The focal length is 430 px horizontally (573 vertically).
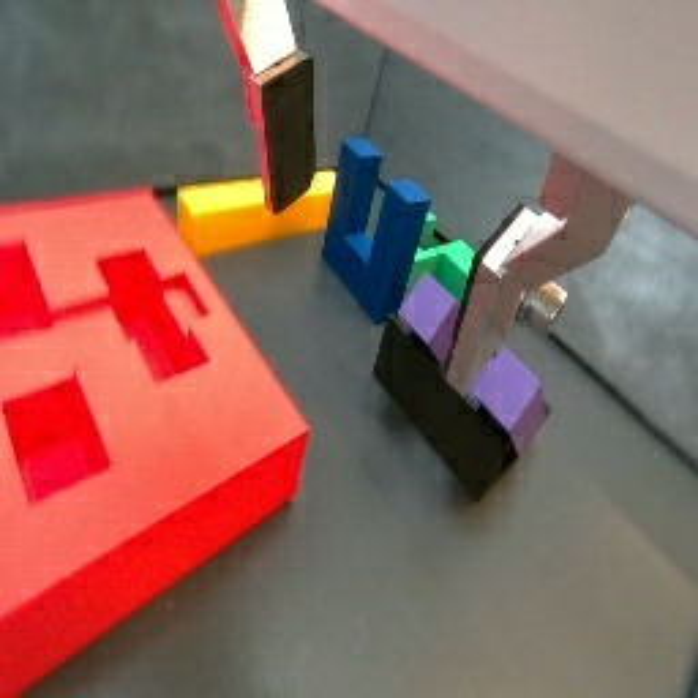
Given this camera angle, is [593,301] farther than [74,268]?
Yes

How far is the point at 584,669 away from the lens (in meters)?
0.259

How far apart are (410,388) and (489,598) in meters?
0.128

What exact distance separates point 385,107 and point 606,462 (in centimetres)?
48.6

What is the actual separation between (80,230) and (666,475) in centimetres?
52.0

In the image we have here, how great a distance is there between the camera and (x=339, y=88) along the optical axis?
2.049ft

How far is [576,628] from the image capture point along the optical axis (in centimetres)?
27.5

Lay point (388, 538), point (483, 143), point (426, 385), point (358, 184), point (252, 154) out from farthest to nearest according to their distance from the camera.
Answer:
point (483, 143)
point (252, 154)
point (358, 184)
point (426, 385)
point (388, 538)

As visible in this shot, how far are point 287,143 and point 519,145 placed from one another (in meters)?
0.504

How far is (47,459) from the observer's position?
24.5cm

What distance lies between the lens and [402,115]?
0.646 meters

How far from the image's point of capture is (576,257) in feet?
0.293

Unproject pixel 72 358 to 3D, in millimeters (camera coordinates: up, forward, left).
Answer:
(-3, 248, 158)

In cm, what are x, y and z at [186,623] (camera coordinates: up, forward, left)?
(-10.6, 22.1, 8.0)

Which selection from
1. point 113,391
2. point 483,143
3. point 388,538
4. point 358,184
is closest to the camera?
point 113,391

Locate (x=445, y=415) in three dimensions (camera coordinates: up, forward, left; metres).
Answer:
(-0.036, 0.324, -0.079)

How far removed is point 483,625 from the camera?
0.855ft

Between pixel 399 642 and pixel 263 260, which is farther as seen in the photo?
pixel 263 260

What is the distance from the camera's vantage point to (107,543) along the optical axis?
0.182 metres

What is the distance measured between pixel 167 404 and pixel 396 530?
15.8 cm

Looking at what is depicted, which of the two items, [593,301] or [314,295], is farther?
[593,301]

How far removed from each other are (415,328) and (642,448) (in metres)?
0.272

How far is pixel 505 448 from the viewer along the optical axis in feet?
0.954
